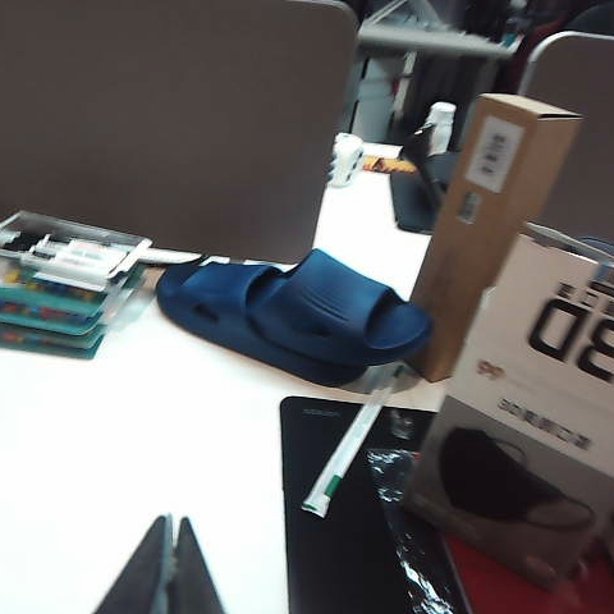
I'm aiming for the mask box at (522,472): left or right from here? right
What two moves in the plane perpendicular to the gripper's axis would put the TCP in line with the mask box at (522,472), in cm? right 21 cm, down 23 cm
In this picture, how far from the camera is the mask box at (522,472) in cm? 40 cm
